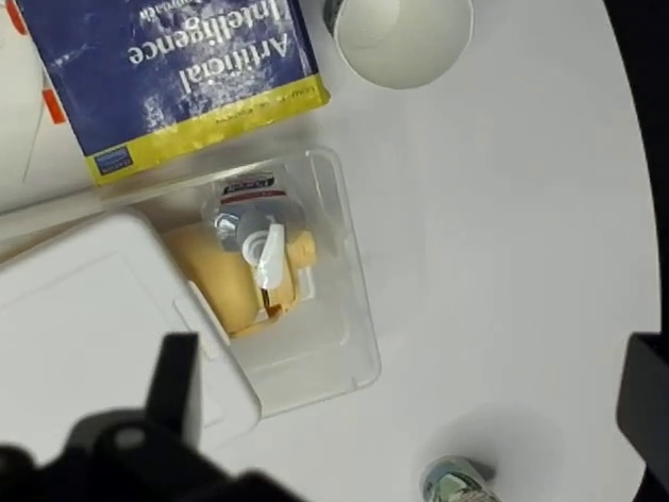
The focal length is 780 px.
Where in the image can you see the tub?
(334, 351)

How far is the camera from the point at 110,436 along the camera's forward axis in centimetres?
11.1

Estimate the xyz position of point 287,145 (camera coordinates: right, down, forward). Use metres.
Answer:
(-0.039, -0.086, 0.634)

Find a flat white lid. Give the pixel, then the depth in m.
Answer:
[21,345], 0.511 m

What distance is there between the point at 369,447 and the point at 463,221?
24.9 cm

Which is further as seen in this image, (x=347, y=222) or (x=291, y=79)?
(x=347, y=222)

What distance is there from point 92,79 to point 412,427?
45.8 cm

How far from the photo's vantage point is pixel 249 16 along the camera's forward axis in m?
0.549

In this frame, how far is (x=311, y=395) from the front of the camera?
0.635 m

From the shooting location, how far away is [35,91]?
22.47 inches

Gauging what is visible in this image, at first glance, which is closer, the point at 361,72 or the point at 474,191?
the point at 361,72

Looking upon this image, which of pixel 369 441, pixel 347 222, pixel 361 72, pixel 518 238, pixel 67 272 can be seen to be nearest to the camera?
pixel 67 272

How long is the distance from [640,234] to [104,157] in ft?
1.614

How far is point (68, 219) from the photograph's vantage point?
50.3cm

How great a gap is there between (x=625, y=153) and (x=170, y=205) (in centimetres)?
40.1

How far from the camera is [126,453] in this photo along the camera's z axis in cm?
10.8

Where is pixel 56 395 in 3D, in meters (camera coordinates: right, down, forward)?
(-0.195, 0.101, 0.531)

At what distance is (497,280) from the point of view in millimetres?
738

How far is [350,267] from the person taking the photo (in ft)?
2.200
